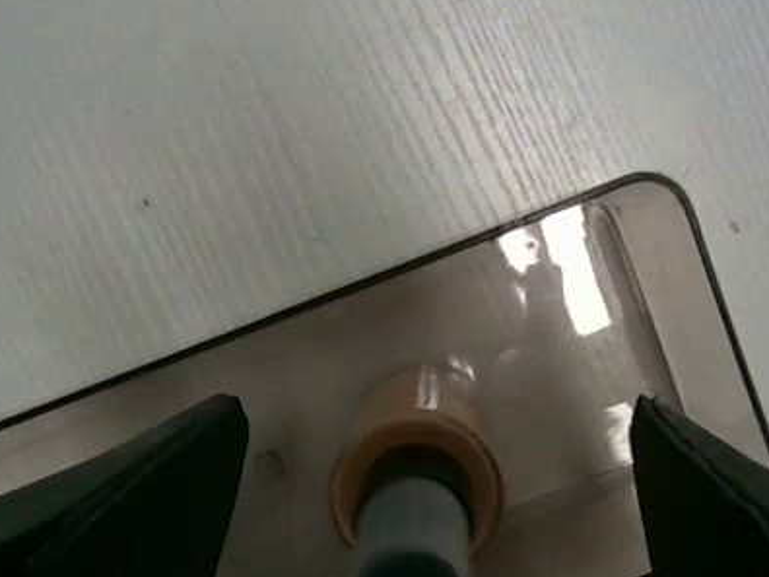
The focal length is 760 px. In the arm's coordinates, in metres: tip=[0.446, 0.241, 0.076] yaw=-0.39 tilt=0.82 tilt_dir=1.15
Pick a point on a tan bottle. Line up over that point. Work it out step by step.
Tan bottle: pixel (414, 504)
Spot straight below the gripper: (436, 412)
Error right in the picture ≈ -0.003 m
Error up in the picture ≈ -0.010 m
Picture right, in the arm's axes = (cos(yaw), sin(yaw)) = (cos(-0.39), sin(-0.39)) = (0.925, -0.380)
Picture up, in the arm's axes = (-sin(yaw), cos(yaw)) = (0.380, 0.925)
Move = error right × picture right + error up × picture up = -0.003 × (0.925, -0.380) + (-0.010) × (0.380, 0.925) = (-0.007, -0.008) m
New position = tip + move = (0.446, 0.241) + (-0.007, -0.008) = (0.439, 0.233) m
Length of the move = √((-0.007)² + (-0.008)²) = 0.011 m
Lined up before moving (within 0.02 m)? 0.011 < 0.02, so yes
